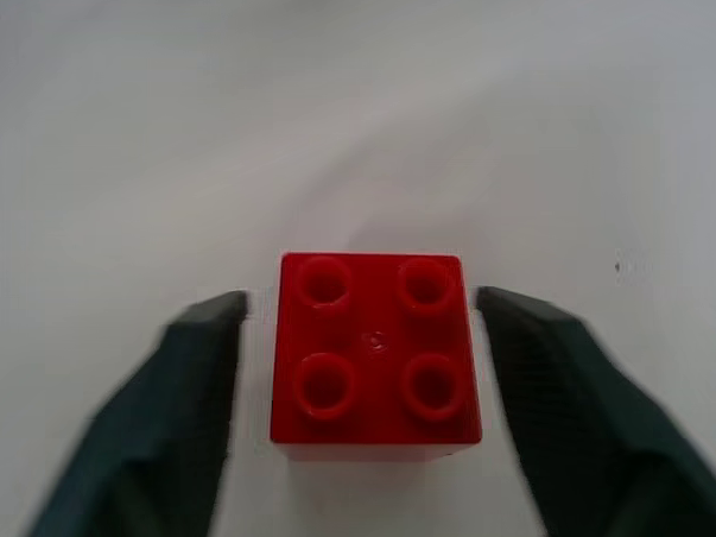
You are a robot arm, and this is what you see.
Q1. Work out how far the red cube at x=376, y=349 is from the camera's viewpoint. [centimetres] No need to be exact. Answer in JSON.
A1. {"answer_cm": 9}

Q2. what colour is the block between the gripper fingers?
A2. the block is red.

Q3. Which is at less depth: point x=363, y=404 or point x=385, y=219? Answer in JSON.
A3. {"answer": "point x=363, y=404"}

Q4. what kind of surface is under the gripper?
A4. a plain, pale, whitish surface

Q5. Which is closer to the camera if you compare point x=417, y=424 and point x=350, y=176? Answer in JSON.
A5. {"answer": "point x=417, y=424"}

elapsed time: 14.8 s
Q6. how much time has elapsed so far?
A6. 14.8 seconds have elapsed.

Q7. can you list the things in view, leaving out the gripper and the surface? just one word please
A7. block

